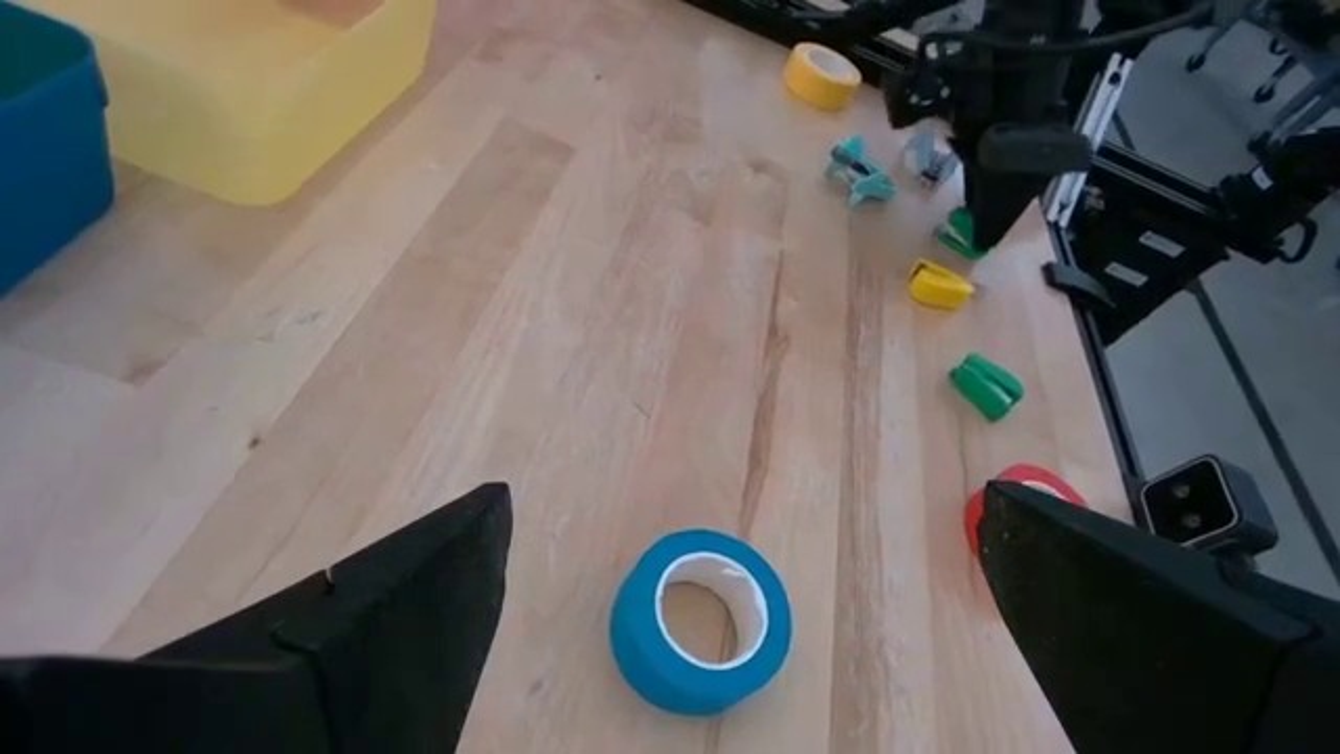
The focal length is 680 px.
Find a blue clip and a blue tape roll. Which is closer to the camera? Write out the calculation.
Blue clip: at (853, 168), depth: about 49.1 cm
Blue tape roll: at (691, 688), depth: about 22.0 cm
Depths: 22.0 < 49.1
Answer: blue tape roll
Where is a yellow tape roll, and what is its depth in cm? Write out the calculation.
Position in the image: (821, 76)
Edge pixels: (787, 60), (853, 93)
Apparent size = sqrt((853 - 787)^2 + (93 - 60)^2) = 74 px
Actual size: about 6.1 cm
Depth = focal length * actual size / apparent size = 680 * 6.1 / 74 = 56.1 cm
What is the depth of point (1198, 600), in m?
0.07
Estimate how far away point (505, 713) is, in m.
0.22
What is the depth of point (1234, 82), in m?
4.46
